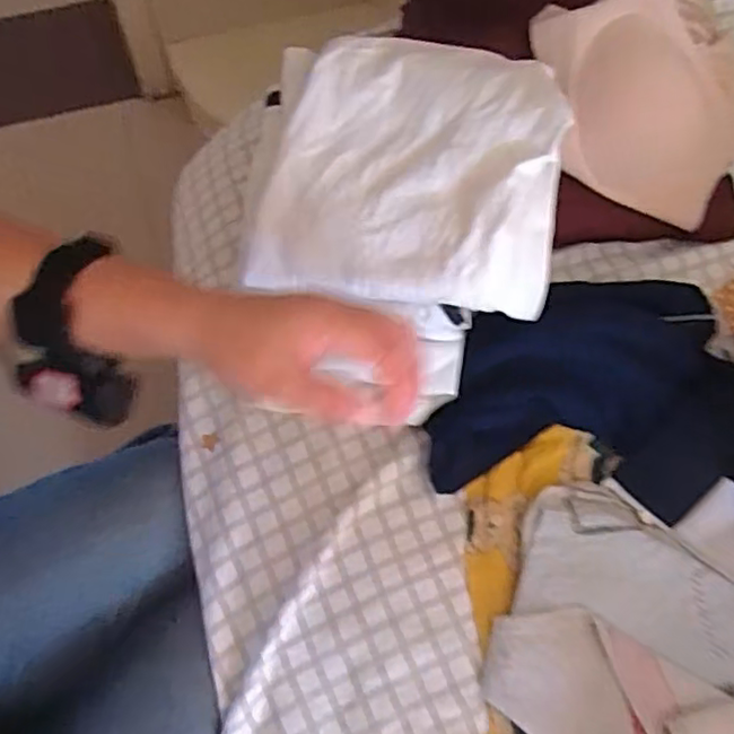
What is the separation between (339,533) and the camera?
512 millimetres

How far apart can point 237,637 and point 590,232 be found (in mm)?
445

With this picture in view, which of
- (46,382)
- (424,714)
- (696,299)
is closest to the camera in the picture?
(46,382)

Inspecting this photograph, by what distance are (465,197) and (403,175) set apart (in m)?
0.05

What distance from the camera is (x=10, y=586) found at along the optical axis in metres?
0.50

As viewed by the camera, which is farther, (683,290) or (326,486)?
(683,290)

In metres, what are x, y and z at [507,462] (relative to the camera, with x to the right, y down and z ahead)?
(0.110, 0.075, 0.553)

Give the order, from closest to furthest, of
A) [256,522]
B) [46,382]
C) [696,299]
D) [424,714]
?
[46,382]
[424,714]
[256,522]
[696,299]

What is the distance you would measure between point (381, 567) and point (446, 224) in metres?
0.25

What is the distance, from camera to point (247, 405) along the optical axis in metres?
0.56

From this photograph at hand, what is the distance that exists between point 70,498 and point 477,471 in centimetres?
31.8

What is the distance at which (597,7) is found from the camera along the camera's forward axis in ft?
1.83

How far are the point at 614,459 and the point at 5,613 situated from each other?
466 millimetres

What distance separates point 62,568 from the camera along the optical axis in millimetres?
514

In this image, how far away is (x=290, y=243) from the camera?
51.5 cm

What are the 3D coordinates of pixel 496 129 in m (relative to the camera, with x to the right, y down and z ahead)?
(0.089, -0.163, 0.483)

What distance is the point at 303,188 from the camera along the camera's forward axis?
511mm

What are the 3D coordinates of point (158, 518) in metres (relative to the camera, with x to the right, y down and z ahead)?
(-0.162, 0.118, 0.549)

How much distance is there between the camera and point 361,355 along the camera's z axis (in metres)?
0.37

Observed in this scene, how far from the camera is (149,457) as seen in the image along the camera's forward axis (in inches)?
23.17

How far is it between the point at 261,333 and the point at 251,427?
0.670ft

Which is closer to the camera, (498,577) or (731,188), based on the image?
(498,577)
